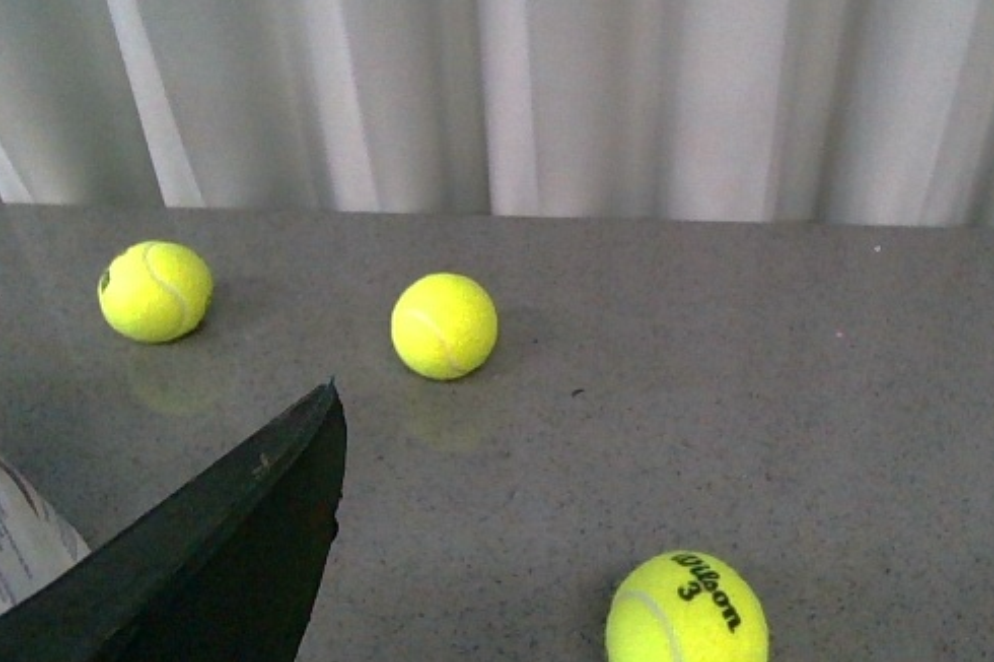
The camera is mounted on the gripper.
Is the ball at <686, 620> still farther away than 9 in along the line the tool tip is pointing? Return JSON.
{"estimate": false}
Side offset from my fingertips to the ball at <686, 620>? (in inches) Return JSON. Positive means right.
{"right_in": 1.0}
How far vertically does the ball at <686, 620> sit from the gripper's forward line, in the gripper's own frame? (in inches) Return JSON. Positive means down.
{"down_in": 8.9}
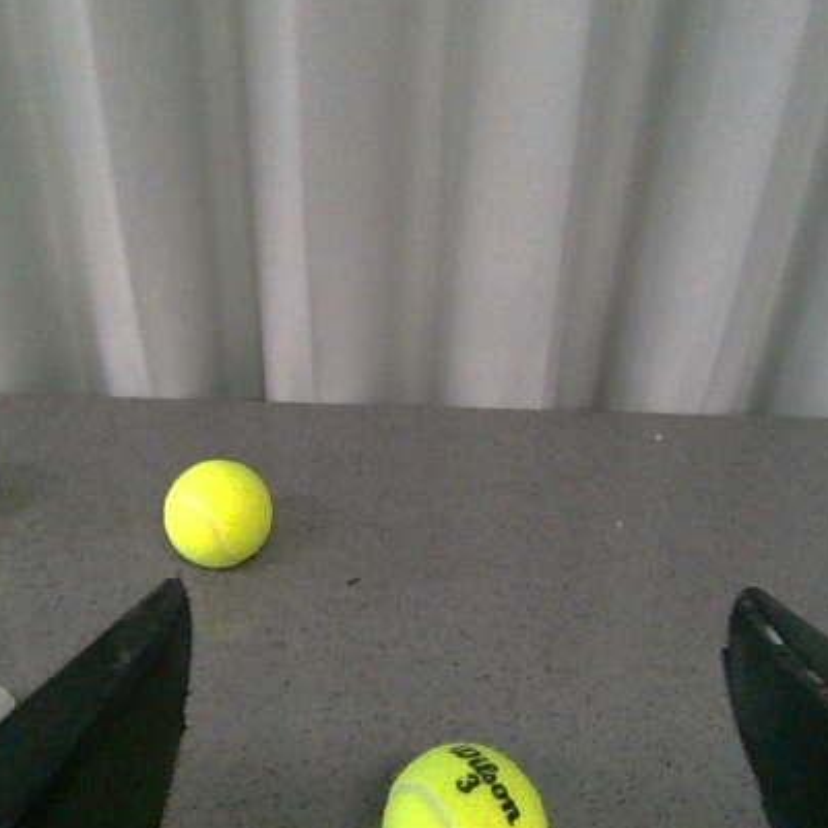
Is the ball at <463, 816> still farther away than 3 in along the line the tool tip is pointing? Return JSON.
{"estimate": true}
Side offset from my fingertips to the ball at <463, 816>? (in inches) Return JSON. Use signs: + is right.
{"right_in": 1.0}
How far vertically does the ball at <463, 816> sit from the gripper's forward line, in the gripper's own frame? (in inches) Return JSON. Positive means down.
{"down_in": 8.9}
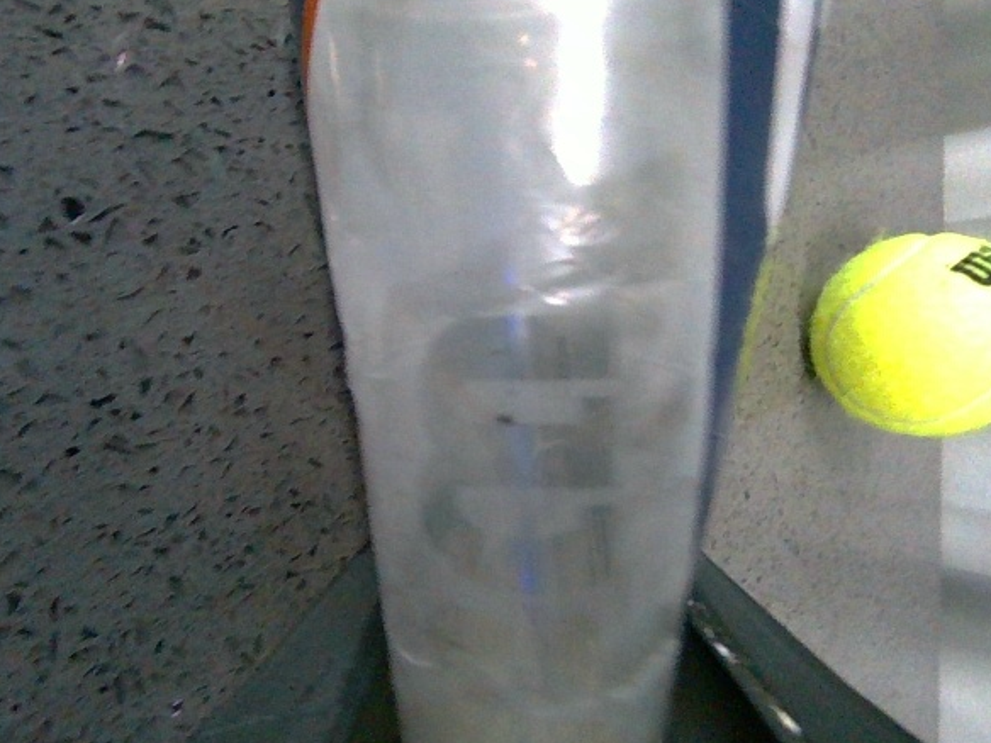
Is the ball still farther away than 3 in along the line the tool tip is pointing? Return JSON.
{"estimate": true}
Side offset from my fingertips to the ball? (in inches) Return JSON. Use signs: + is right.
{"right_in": 4.7}
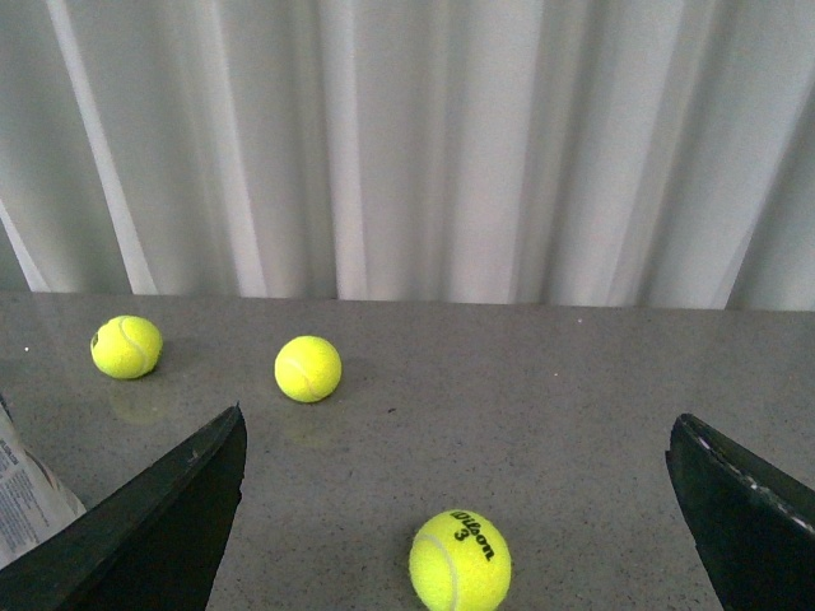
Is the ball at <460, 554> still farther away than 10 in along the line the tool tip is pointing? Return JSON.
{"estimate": false}
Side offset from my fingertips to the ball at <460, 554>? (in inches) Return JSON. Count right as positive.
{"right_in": 1.0}
